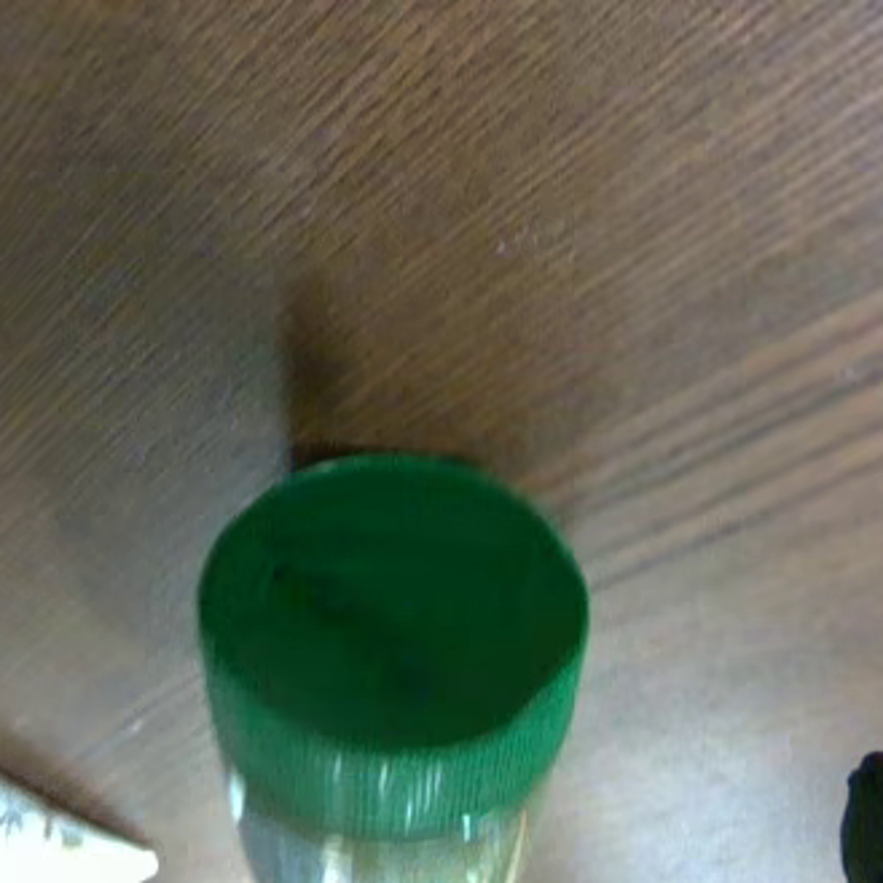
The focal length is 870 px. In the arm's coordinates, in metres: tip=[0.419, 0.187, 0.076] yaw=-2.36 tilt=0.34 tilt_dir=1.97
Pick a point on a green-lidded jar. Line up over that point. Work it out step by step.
Green-lidded jar: at (393, 589)
Going straight down, the gripper lands at: (459, 367)
Error right in the image ≈ -0.006 m
Error up in the image ≈ -0.021 m
Image right, in the arm's axes = (cos(yaw), sin(yaw)) = (cos(-2.36), sin(-2.36)) = (-0.710, -0.704)
Image up, in the arm's axes = (-sin(yaw), cos(yaw)) = (0.704, -0.710)
Move = error right × image right + error up × image up = -0.006 × (-0.710, -0.704) + (-0.021) × (0.704, -0.710) = (-0.011, 0.019) m
Target = tip + move = (0.419, 0.187) + (-0.011, 0.019) = (0.408, 0.206) m
Length of the move = √((-0.011)² + 0.019²) = 0.022 m
Already lined up (within 0.02 m)? 0.022 ≥ 0.02, so no
